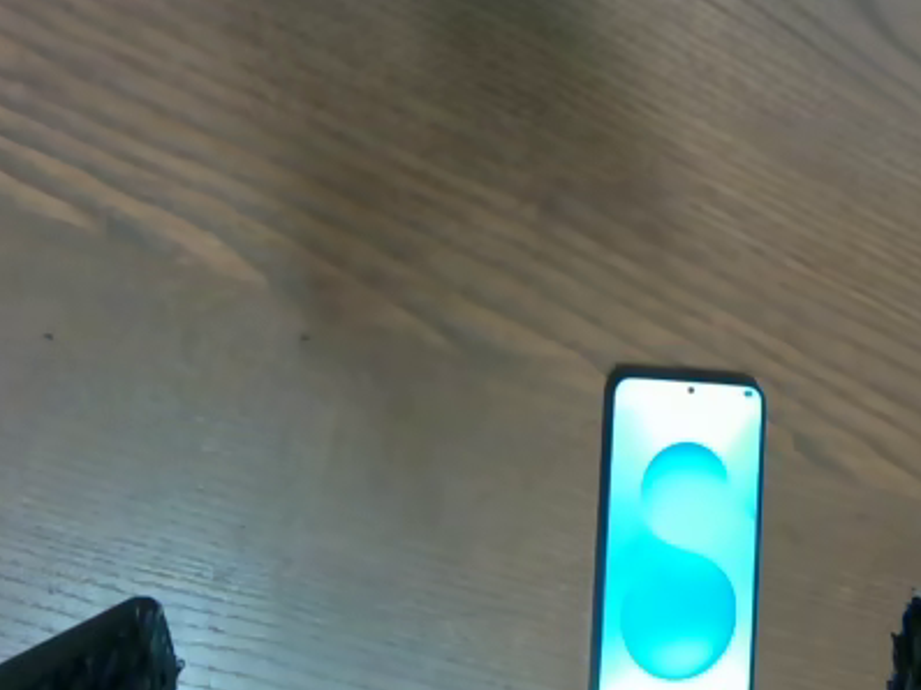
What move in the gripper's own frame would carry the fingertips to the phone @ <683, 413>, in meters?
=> 0.059 m to the right, then 0.080 m down, then 0.216 m forward.
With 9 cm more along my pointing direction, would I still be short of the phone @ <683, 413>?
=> Yes.
